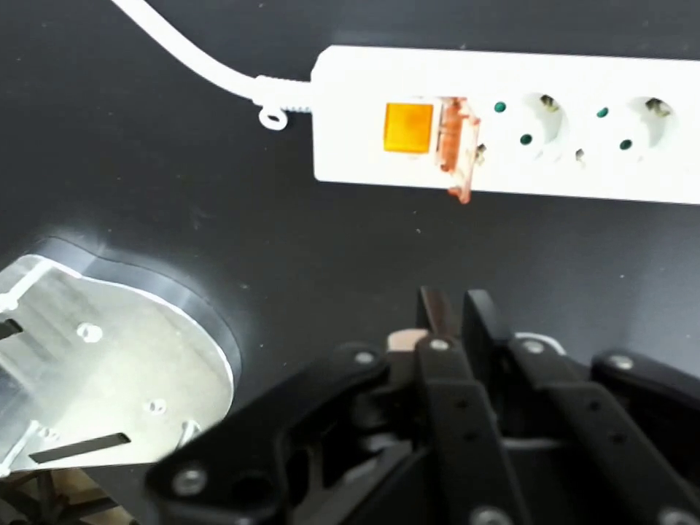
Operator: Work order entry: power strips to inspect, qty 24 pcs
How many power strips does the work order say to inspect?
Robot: 24 pcs
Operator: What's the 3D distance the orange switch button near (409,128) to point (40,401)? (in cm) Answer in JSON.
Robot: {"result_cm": 33}
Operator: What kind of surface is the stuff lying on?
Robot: A dark, smooth, flat surface
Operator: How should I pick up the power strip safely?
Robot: Unplug it first, then grip it by the plastic housing, not by the cable or near the socket openings.
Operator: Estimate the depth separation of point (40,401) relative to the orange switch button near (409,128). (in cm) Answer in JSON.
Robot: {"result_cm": 16}
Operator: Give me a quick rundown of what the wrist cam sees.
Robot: A white power strip with an orange switch and round sockets lies across the top right, its cable running off to the upper left. A silvery plate with slots and a curved edge sits at the lower left. The black gripper fills the bottom of the frame.
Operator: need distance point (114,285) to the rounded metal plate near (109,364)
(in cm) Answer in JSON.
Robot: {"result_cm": 7}
